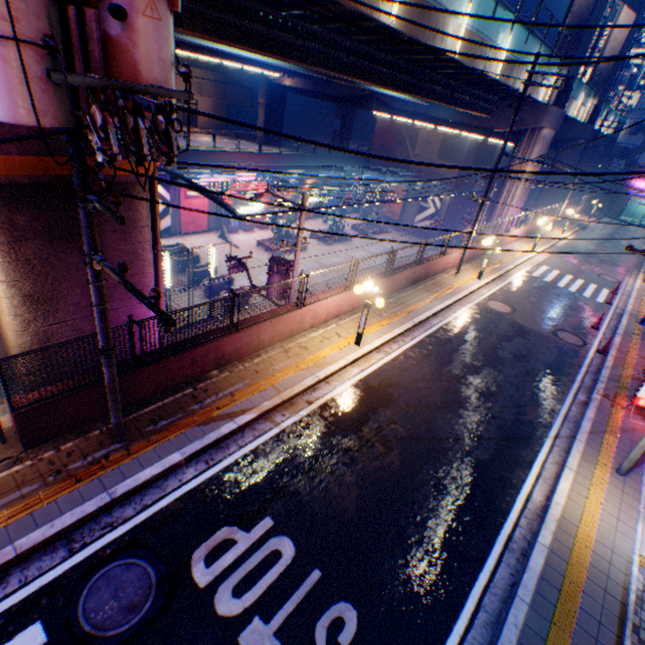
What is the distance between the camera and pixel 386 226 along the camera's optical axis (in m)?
48.0

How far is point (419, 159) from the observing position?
4334 cm

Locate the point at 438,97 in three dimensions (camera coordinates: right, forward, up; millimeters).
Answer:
(7057, 22166, 13623)

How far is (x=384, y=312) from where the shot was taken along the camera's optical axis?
49.1 feet

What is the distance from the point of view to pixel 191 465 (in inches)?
321

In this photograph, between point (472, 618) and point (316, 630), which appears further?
point (472, 618)

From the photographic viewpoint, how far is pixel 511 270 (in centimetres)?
2289

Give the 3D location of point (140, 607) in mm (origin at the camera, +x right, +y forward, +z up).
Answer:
(-2751, 5976, -4349)

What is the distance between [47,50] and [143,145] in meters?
0.99

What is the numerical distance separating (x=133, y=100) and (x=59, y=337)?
23.1ft

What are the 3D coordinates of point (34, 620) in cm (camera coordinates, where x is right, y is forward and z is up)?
(-410, 569, -427)

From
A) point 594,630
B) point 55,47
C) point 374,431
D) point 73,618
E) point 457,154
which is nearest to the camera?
point 55,47

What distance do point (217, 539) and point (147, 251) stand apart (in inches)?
256

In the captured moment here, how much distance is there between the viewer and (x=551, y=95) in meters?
25.6

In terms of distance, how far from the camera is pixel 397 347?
13277 millimetres

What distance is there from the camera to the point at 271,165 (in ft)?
121

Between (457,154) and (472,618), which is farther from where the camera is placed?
(457,154)

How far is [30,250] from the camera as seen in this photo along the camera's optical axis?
7.52m

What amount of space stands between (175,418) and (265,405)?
2.08 metres

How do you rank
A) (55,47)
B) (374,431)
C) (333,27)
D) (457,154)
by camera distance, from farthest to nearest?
(457,154), (333,27), (374,431), (55,47)

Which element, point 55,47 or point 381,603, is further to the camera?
point 381,603

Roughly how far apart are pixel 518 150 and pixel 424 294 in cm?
1923

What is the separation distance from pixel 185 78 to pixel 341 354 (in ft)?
29.4
